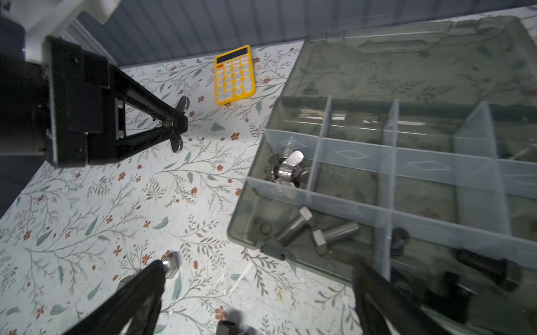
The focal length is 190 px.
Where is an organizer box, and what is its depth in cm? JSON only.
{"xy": [242, 229], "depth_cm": 24.0}
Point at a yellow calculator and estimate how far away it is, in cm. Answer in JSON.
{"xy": [235, 75], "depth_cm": 39.0}
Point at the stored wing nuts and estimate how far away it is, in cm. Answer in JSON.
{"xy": [286, 170], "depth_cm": 22.6}
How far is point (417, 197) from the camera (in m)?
0.213
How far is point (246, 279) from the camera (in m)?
0.224
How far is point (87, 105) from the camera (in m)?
0.108
